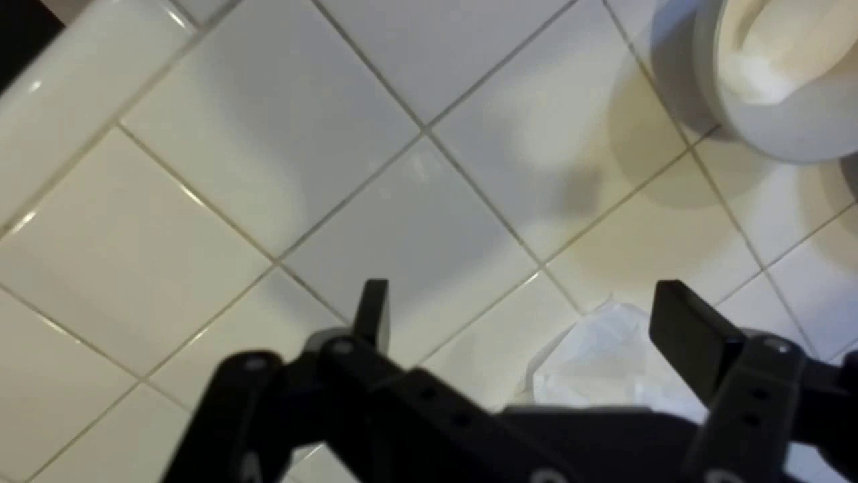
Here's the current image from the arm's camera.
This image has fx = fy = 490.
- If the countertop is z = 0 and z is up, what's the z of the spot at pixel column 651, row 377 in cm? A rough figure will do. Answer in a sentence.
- Relative to the countertop, the height of the spot at pixel column 651, row 377 is 2 cm.
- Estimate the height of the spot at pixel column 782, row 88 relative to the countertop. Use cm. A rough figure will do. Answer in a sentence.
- The spot at pixel column 782, row 88 is 2 cm above the countertop.
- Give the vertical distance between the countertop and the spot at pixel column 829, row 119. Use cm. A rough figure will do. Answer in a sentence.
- Relative to the countertop, the height of the spot at pixel column 829, row 119 is 5 cm.
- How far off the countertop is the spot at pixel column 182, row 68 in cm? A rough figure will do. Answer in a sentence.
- The spot at pixel column 182, row 68 is 0 cm above the countertop.
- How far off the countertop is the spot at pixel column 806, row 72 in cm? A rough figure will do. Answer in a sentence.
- The spot at pixel column 806, row 72 is 2 cm above the countertop.
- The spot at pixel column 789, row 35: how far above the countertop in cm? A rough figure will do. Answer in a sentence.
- Measured up from the countertop, the spot at pixel column 789, row 35 is at 2 cm.
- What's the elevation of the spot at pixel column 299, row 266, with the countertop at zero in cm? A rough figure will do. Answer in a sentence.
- Measured up from the countertop, the spot at pixel column 299, row 266 is at 0 cm.
